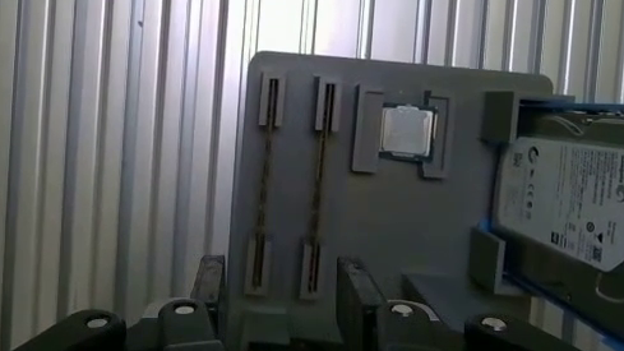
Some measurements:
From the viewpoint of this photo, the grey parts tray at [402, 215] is 13.5 inches away.
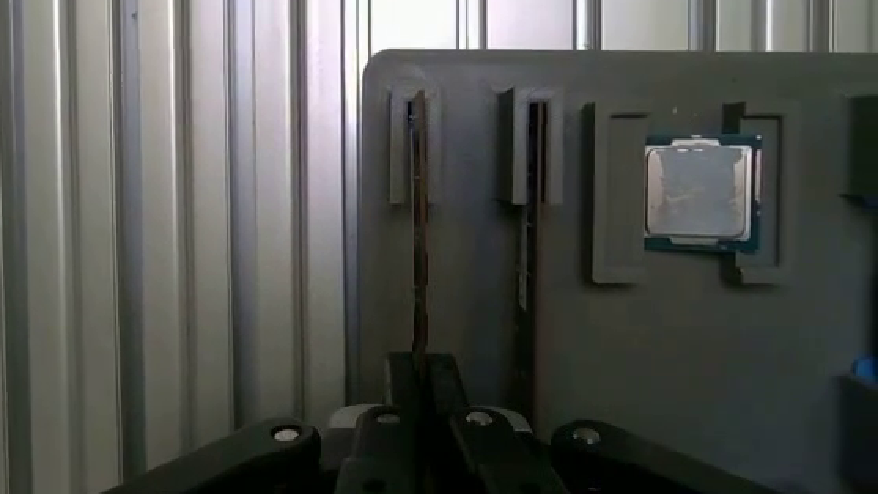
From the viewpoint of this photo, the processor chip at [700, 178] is 7.6 inches away.
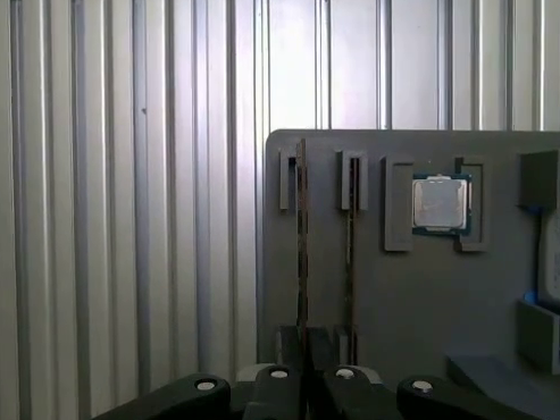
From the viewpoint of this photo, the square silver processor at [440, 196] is 10.7 inches away.
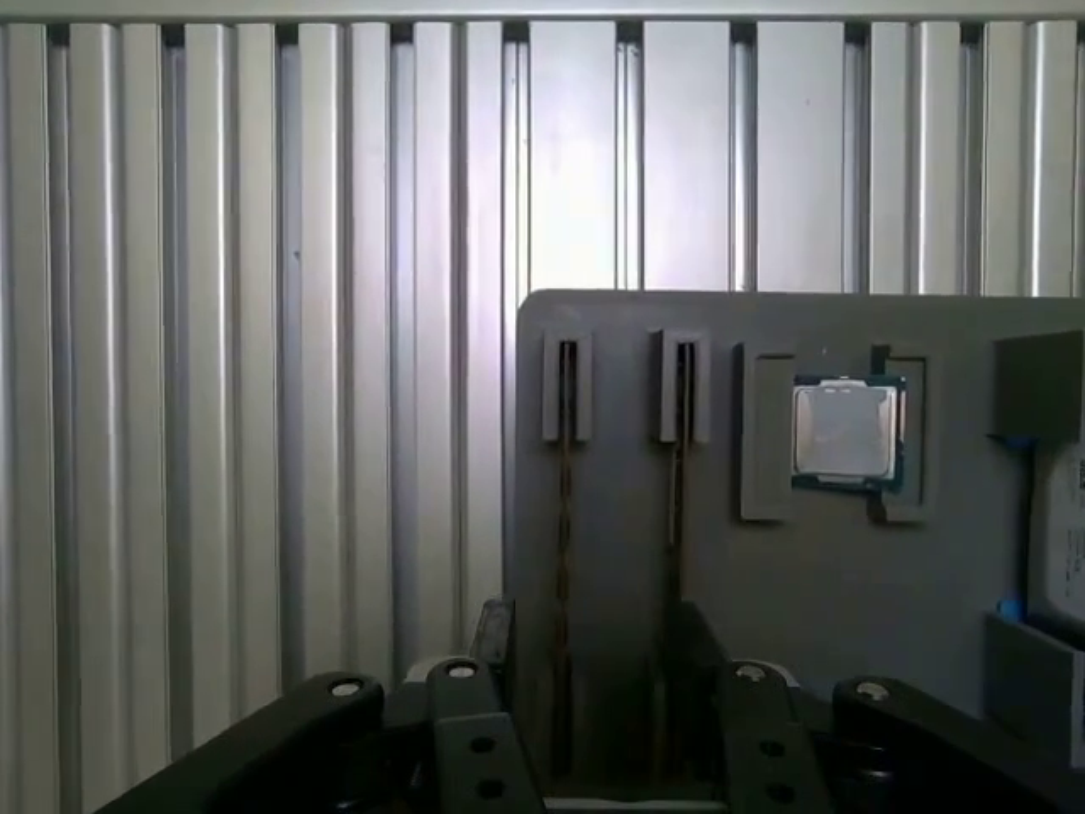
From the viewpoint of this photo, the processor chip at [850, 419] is 8.5 inches away.
